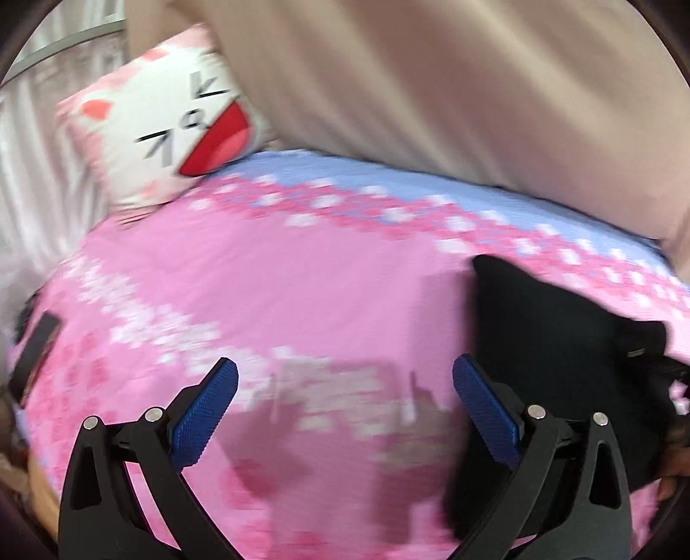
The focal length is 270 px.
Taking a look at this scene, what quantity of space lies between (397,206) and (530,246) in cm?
19.7

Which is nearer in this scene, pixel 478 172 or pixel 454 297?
pixel 454 297

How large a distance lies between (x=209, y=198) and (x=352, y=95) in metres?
0.284

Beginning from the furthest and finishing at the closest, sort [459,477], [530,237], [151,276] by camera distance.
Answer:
[530,237]
[151,276]
[459,477]

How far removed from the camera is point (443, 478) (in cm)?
12.7

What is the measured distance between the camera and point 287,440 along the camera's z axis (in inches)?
5.94

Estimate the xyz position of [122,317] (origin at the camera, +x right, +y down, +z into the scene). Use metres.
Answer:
(-0.241, 0.038, 0.214)

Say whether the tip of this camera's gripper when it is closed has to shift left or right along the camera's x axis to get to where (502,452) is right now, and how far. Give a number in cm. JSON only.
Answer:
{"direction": "right", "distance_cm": 5.0}

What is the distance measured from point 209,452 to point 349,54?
1.566 ft

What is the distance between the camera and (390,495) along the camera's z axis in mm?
123

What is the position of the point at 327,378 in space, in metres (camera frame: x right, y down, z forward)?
(-0.011, 0.070, 0.184)

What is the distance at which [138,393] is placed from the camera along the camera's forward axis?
160 mm

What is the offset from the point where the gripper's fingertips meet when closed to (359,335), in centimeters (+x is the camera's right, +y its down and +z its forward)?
(1.4, 0.8, 7.9)

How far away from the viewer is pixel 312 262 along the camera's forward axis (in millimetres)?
270

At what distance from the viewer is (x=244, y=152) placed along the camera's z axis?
46.4 cm

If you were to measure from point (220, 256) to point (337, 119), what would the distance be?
0.298 m

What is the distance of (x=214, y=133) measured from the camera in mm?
379

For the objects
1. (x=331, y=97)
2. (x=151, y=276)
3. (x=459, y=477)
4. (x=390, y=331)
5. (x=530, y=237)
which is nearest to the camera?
(x=459, y=477)

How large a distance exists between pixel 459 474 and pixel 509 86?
402 mm

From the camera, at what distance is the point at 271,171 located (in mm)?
446

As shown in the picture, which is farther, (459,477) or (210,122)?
(210,122)

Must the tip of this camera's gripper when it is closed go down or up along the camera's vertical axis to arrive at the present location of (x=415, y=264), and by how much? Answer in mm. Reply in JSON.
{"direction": "up", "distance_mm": 54}

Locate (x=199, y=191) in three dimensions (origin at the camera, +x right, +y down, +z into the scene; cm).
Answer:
(-26.0, -16.5, 41.0)

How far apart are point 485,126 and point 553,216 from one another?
0.657 feet

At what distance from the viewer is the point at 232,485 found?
0.124 metres

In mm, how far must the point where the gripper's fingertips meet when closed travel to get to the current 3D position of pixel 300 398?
70
